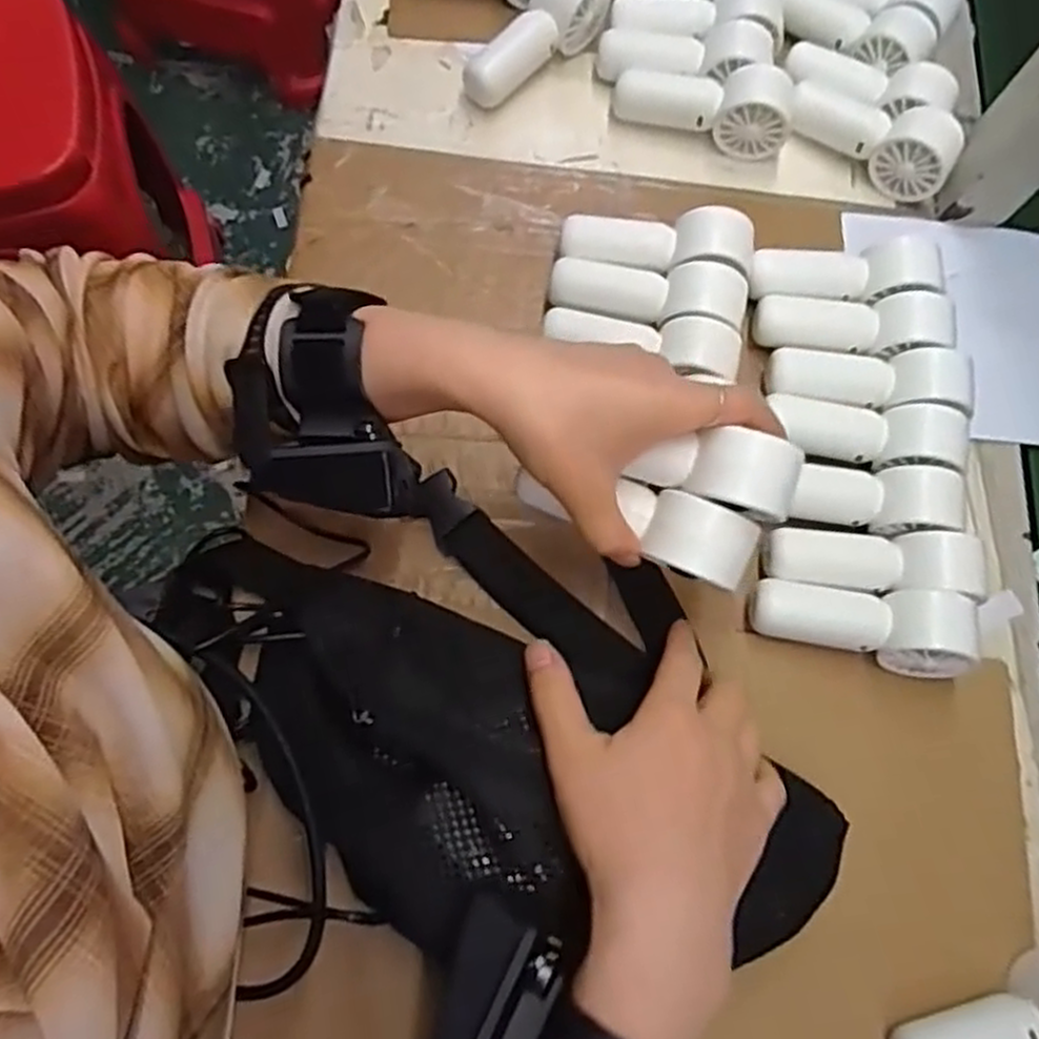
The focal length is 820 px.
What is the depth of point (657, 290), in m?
0.455
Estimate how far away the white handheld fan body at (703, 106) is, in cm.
51.8
